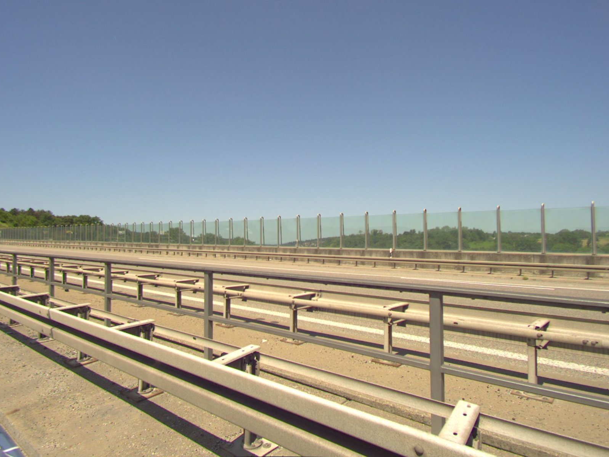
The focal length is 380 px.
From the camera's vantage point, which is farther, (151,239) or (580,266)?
(151,239)

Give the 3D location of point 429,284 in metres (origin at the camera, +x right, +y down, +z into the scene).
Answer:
(4.94, 2.16, 15.48)

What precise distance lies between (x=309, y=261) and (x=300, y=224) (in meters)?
2.93

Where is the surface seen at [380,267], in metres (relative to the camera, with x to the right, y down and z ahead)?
(4.93, 2.49, 25.24)

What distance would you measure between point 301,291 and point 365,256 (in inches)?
571

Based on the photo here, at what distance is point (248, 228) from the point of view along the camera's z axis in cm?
3342

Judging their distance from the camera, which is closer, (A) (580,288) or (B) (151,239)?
(A) (580,288)

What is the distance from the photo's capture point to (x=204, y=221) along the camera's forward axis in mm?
36960

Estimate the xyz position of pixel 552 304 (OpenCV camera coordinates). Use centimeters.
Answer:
(631, 190, 1011)

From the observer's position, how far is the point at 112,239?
49133mm

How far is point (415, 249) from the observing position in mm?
24113

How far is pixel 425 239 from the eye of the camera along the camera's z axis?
2357cm

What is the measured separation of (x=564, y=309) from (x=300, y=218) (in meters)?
21.7

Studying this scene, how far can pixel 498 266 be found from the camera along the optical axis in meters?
20.1

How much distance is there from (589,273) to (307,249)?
16.7 metres

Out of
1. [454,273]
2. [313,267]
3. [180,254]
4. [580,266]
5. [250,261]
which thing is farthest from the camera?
[180,254]

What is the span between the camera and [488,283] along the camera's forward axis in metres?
16.8

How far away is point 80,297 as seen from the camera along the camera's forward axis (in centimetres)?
848

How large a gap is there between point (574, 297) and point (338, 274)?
10.9 meters

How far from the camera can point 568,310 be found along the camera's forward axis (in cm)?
923

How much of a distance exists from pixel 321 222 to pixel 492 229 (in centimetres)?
1142

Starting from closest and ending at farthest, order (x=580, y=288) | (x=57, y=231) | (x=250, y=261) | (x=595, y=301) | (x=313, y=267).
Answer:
(x=595, y=301) < (x=580, y=288) < (x=313, y=267) < (x=250, y=261) < (x=57, y=231)

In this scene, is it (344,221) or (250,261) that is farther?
(250,261)
